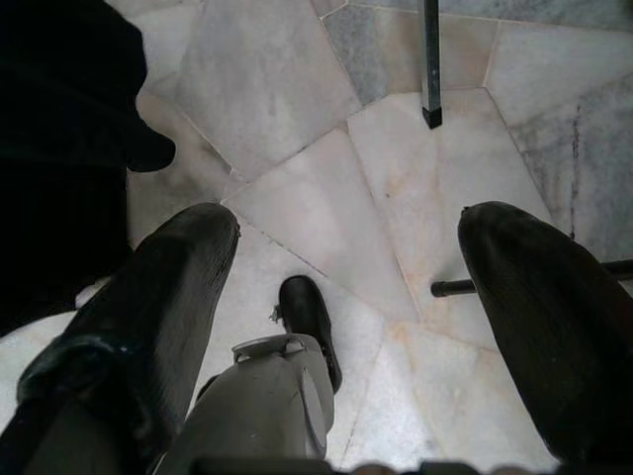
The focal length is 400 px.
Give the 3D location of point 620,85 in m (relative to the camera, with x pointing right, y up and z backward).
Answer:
(0.448, 0.220, -0.584)

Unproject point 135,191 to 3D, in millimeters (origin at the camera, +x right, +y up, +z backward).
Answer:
(-292, 68, -634)

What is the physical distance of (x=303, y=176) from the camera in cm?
61.5

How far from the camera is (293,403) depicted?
241 millimetres

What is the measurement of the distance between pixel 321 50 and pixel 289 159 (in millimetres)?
178

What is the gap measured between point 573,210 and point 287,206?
0.426m

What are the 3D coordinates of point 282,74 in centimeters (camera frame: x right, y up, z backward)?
(-5.5, 25.1, -62.4)

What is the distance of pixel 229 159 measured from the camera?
2.050ft

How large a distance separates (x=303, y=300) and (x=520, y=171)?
14.82 inches

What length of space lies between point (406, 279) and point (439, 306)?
6.3 centimetres

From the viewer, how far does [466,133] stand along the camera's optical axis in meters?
0.598

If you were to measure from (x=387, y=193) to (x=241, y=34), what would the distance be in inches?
13.62

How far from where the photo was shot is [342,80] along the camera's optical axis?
614 mm

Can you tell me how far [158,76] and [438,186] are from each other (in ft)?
1.592

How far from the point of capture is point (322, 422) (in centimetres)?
32.1

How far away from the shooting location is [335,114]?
2.014 feet

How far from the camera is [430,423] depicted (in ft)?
1.930

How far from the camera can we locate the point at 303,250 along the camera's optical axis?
0.611m
